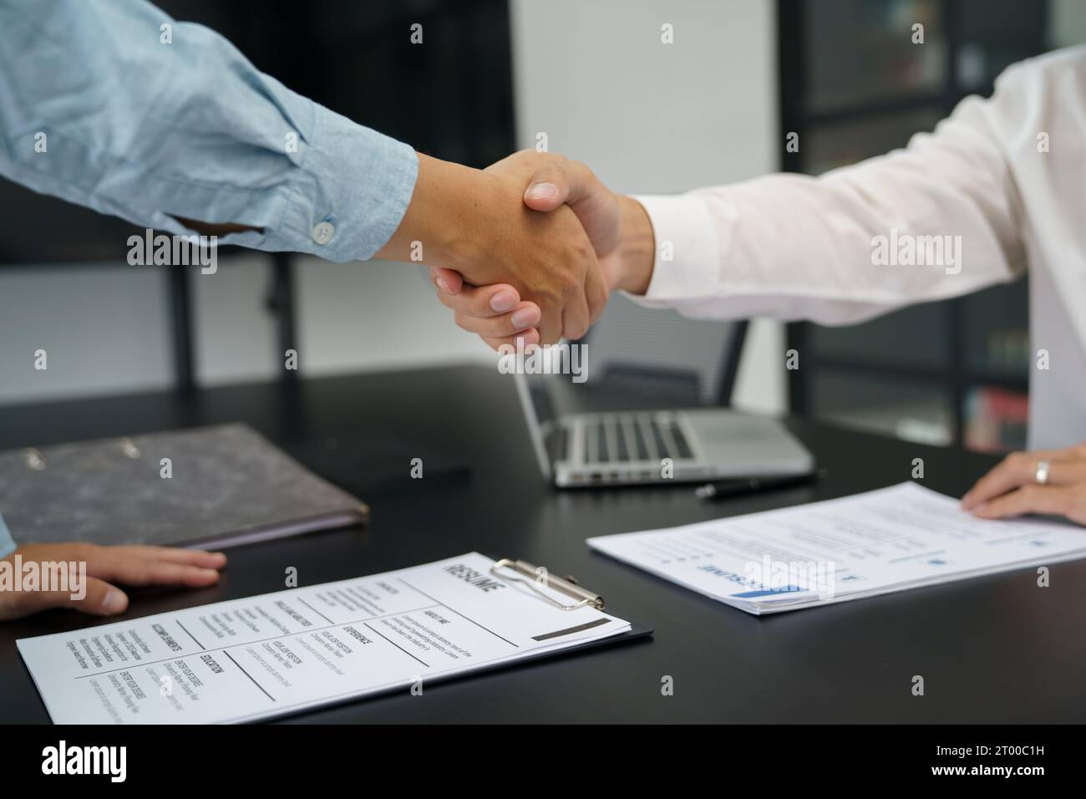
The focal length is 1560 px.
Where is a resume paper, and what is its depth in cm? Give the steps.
Location: (304, 648)
Opposite edges: (35, 683), (626, 622)
Size in the image = √((626 − 35)² + (683 − 622)²) = 594 px
True size ≈ 31.3 cm
Distance = focal length × true size ÷ size in the image = 1560 × 31.3 ÷ 594 = 82.2 cm
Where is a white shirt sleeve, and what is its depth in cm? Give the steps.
Location: (856, 225)
Opposite edges: (637, 300), (1012, 180)
Size in the image = √((1012 − 637)² + (300 − 180)²) = 394 px
True size ≈ 33.0 cm
Distance = focal length × true size ÷ size in the image = 1560 × 33.0 ÷ 394 = 130.7 cm
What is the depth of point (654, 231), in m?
1.241
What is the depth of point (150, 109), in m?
0.880
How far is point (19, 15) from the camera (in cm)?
85.7
